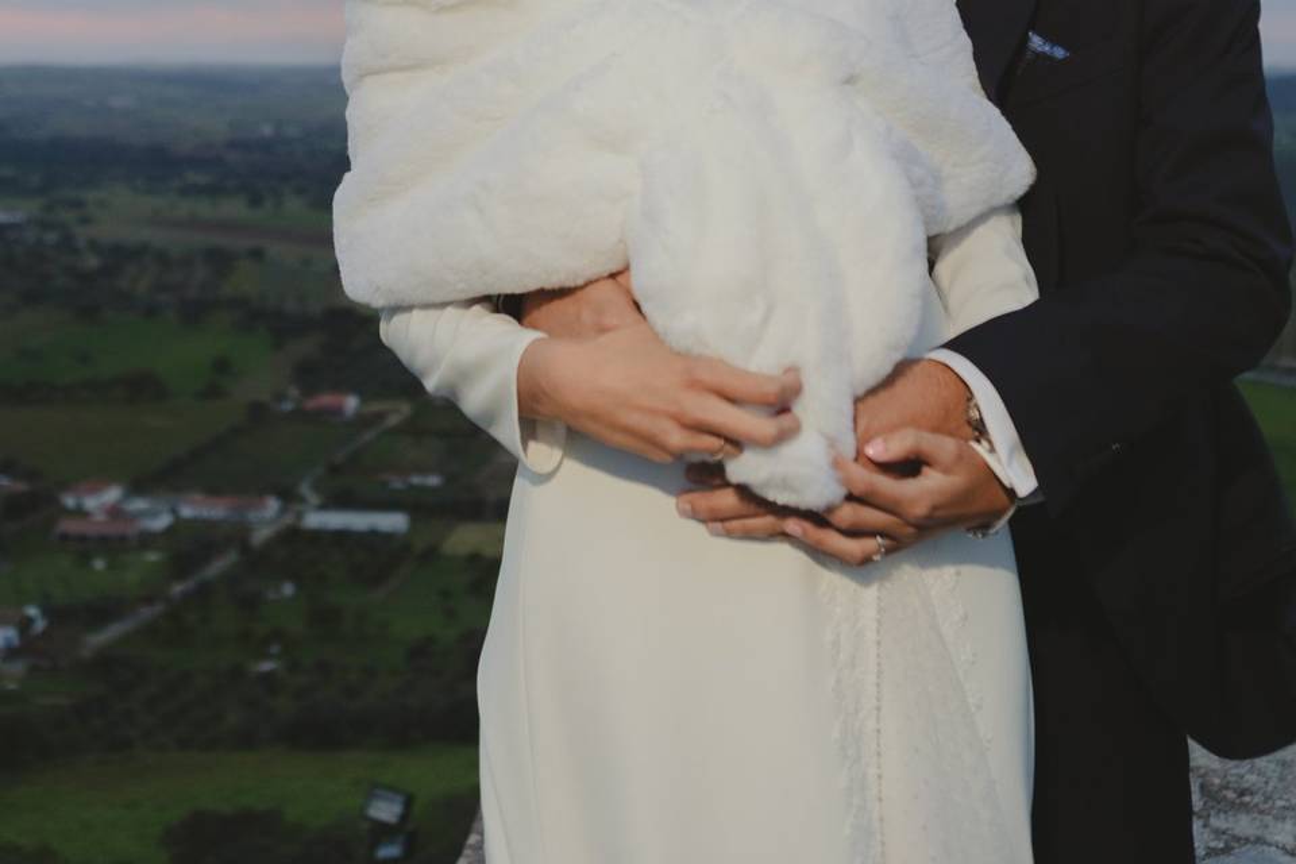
the white dress shirt cuff at (x=995, y=427) depth (from camera) ... 1.29 m
the white dress shirt cuff at (x=995, y=427) length ... 0.10 m
